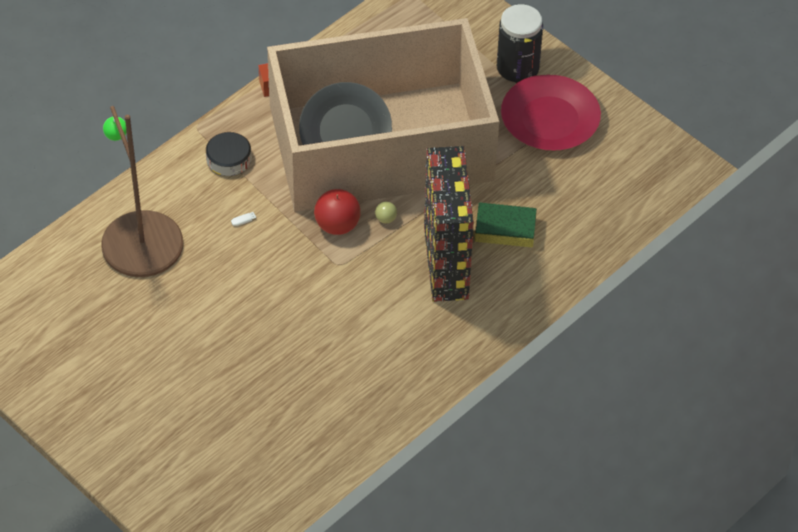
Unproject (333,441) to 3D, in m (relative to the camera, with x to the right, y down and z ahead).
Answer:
(-0.112, 0.302, 4.065)

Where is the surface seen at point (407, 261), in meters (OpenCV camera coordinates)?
(0.016, -0.008, 4.303)

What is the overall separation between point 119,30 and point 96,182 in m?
0.474

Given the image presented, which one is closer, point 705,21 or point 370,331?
point 370,331

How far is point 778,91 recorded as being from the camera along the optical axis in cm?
562.1

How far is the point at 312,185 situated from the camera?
14.161ft

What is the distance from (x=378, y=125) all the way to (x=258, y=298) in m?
0.405

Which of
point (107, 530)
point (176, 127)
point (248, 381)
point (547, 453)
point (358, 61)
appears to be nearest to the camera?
point (547, 453)

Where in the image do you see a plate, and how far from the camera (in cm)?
(550, 112), 451.6 cm

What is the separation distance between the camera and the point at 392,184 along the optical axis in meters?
4.361

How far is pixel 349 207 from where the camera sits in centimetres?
428.4

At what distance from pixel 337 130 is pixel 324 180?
0.398ft

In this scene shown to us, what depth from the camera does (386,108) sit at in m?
4.370

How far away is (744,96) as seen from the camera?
561.2 centimetres

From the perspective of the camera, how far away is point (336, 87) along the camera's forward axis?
172.56 inches

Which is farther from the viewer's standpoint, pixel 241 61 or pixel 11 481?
pixel 241 61

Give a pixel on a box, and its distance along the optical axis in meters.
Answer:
[448, 224], 4.070 meters

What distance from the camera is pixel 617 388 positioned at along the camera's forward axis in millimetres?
3882

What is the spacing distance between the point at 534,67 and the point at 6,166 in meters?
1.484
